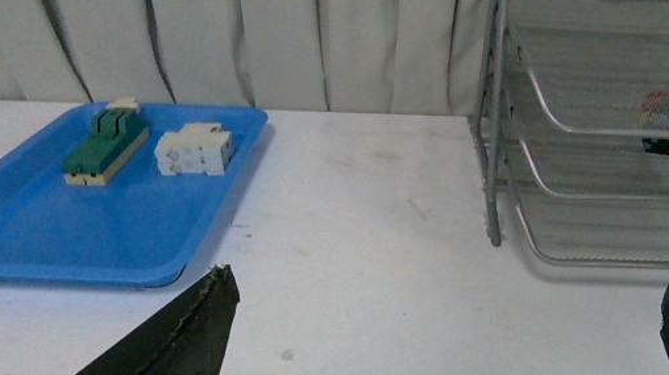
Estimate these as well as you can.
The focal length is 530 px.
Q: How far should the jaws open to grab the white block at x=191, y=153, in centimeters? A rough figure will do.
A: About 9 cm across.
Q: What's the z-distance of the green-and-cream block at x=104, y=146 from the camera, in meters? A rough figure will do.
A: Maybe 0.61 m.
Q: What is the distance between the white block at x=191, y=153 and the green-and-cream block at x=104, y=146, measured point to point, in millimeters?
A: 106 mm
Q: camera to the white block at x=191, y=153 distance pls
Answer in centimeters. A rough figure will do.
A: Roughly 61 cm.
